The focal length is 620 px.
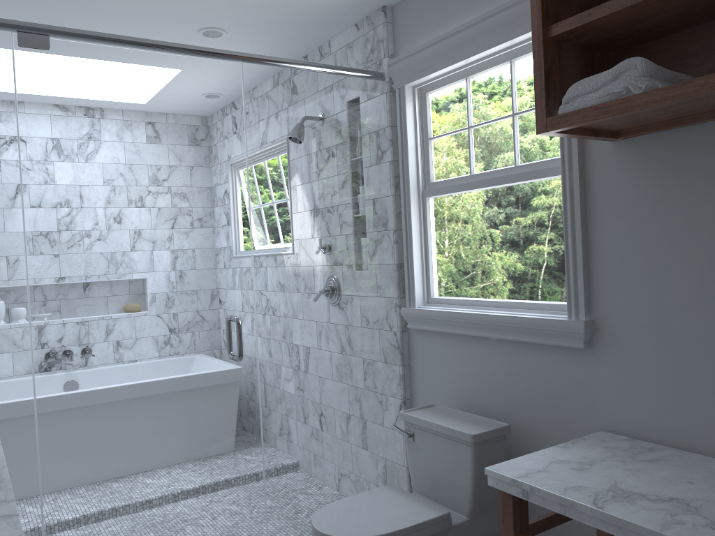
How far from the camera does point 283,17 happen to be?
9.76ft

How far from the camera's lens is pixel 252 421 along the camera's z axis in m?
5.96

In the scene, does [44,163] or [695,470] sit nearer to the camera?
[695,470]

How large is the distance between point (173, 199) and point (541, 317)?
5456 millimetres

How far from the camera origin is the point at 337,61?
3.26 meters

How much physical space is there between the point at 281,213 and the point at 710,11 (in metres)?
5.37

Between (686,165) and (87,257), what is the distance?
569 cm

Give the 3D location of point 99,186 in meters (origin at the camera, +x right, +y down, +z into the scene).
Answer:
(-2.73, -0.86, 6.54)

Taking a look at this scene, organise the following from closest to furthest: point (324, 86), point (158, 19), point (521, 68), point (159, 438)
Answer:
point (158, 19) < point (159, 438) < point (324, 86) < point (521, 68)

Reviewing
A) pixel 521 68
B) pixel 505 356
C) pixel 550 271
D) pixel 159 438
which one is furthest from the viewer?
pixel 521 68

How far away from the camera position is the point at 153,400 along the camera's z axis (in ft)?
17.1

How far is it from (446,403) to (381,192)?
383 cm

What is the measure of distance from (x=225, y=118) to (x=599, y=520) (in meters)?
6.71

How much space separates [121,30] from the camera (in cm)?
304

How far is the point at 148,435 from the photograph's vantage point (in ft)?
16.7

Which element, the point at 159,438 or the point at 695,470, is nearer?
the point at 695,470

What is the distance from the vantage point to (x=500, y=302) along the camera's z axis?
2481 mm

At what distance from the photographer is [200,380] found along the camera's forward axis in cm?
546

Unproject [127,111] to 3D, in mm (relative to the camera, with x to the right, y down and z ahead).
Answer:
(-2628, -1790, 7072)

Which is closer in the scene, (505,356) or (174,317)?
(505,356)

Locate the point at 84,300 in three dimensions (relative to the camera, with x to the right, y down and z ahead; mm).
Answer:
(-2673, 317, 6054)

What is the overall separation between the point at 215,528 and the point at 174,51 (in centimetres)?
339

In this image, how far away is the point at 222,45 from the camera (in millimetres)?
3318
